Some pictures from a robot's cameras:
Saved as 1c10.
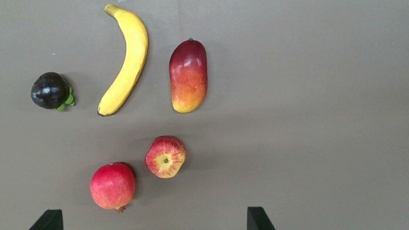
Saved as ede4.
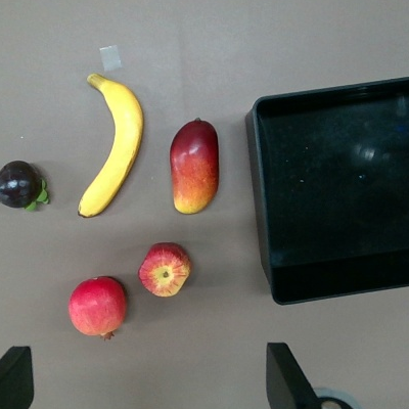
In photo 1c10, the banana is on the left.
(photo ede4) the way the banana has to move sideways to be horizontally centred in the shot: right.
